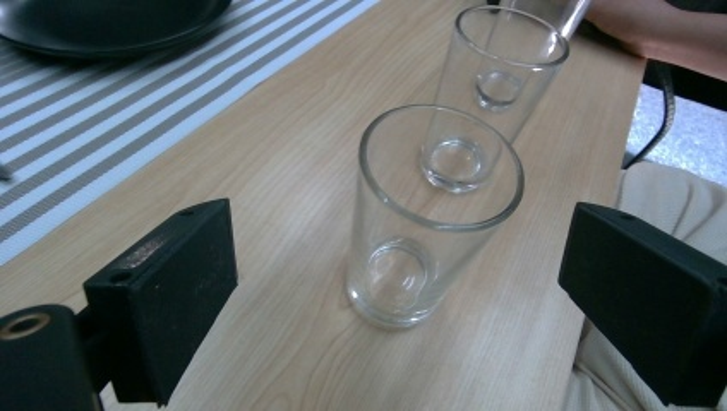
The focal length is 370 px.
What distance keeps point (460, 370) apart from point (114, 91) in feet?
1.088

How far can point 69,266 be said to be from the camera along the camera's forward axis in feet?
0.698

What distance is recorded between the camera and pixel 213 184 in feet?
0.845

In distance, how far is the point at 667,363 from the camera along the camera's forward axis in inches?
2.70

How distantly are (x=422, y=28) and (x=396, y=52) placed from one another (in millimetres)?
62

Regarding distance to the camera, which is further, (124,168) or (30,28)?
(30,28)

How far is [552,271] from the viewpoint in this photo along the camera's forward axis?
0.801 ft

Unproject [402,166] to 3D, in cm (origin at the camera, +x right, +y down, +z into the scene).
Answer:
(1.9, -1.9, 18.0)

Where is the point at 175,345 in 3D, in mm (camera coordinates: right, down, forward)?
(-36, 27, 71)

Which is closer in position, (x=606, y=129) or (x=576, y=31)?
(x=606, y=129)

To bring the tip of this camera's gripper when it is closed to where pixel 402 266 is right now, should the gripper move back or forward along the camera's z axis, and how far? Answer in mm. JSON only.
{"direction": "forward", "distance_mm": 37}

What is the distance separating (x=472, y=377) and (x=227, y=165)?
0.692 ft

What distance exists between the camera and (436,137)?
0.166 metres

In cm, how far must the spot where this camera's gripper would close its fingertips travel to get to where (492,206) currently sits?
5.3

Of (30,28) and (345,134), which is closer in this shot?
(345,134)

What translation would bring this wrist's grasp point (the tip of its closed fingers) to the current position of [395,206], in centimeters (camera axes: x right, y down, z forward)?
(0.1, -0.7, 1.2)

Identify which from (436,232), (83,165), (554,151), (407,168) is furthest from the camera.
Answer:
(554,151)

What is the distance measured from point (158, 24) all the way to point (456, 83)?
307mm

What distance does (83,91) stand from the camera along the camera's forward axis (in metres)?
0.299

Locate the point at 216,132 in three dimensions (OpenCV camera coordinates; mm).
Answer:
(-114, -57, 287)

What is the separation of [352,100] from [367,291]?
0.197 m

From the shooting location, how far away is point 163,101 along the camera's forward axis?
0.989 ft

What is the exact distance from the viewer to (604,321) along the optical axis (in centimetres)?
8.3

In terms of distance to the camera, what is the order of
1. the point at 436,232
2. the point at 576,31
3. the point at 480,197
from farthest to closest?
1. the point at 576,31
2. the point at 480,197
3. the point at 436,232

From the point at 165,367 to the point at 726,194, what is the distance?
0.454 m

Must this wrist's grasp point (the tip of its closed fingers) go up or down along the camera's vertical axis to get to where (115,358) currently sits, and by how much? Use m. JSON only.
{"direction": "down", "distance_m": 0.019}

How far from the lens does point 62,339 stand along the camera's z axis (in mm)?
55
